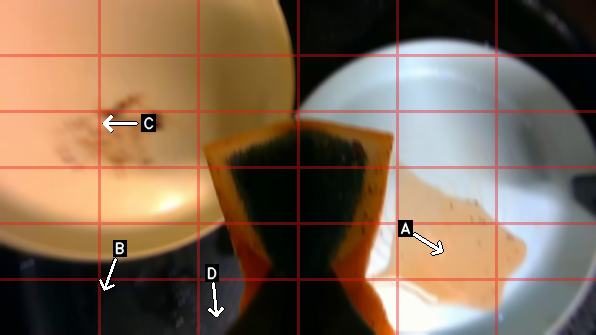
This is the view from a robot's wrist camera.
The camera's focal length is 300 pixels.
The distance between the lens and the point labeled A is 18 cm.
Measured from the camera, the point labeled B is 18 cm away.
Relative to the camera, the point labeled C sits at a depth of 16 cm.
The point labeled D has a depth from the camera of 18 cm.
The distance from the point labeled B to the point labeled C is 10 cm.
